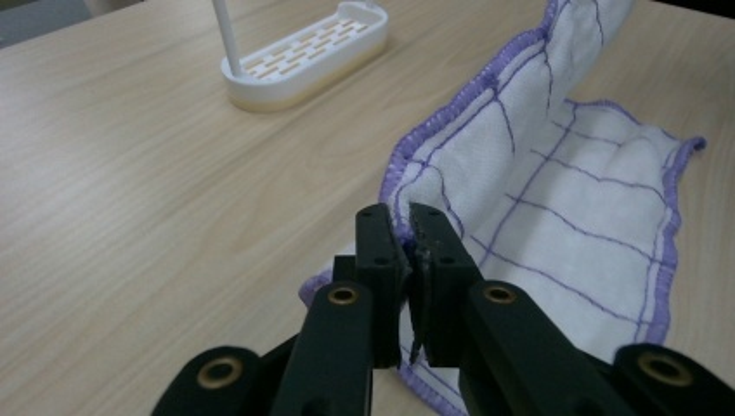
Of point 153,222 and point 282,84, point 153,222 is lower.
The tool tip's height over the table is 3in.
